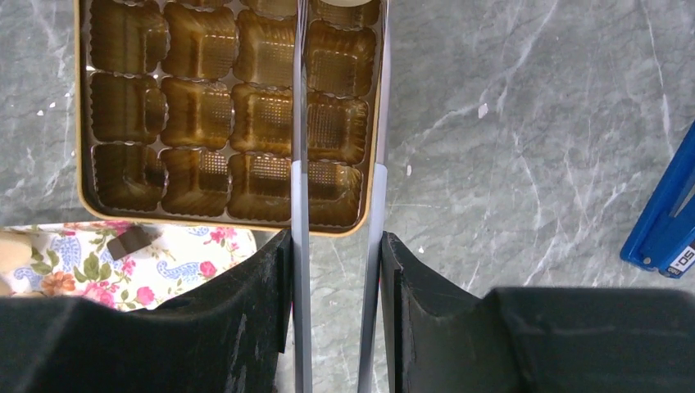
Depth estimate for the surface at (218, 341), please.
approx. 61 mm
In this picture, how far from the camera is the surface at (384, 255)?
approx. 118 mm
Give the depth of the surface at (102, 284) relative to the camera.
approx. 278 mm
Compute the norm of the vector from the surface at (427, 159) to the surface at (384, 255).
approx. 182 mm
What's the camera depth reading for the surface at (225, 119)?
approx. 255 mm
